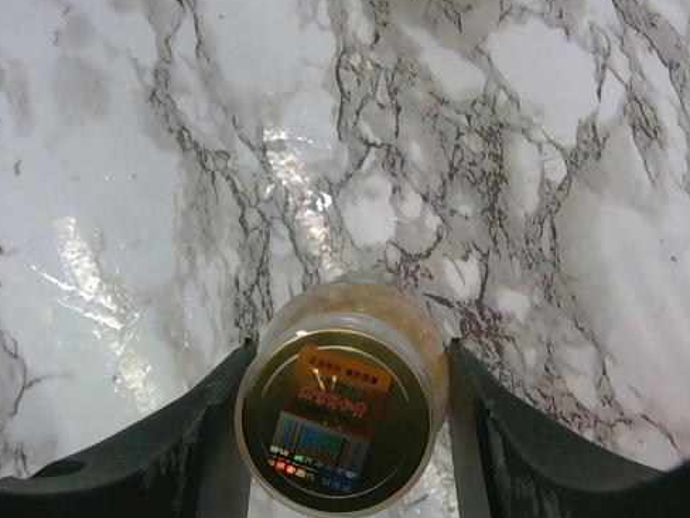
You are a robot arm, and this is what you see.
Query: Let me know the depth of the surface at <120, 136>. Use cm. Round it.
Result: 23 centimetres
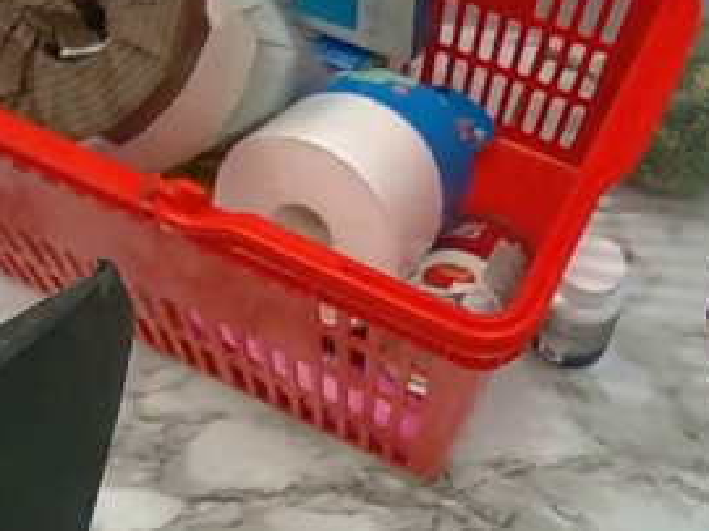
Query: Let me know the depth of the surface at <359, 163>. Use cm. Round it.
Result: 51 centimetres
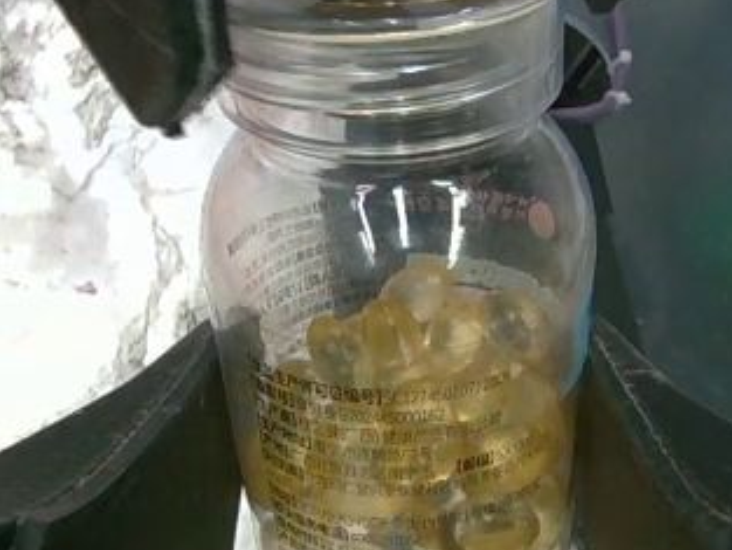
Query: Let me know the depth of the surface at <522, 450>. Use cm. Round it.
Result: 11 centimetres
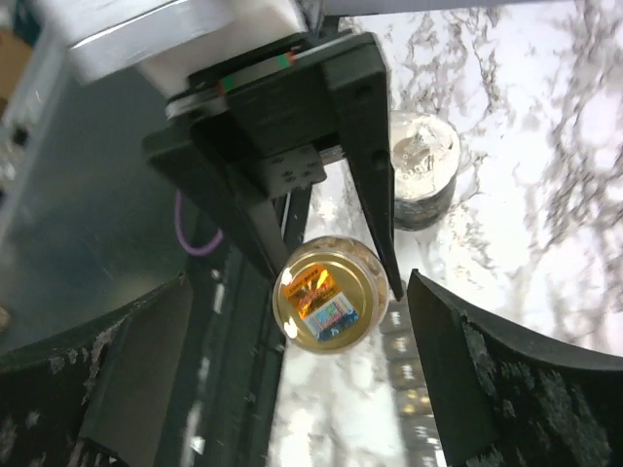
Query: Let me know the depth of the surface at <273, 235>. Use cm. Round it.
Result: 20 centimetres
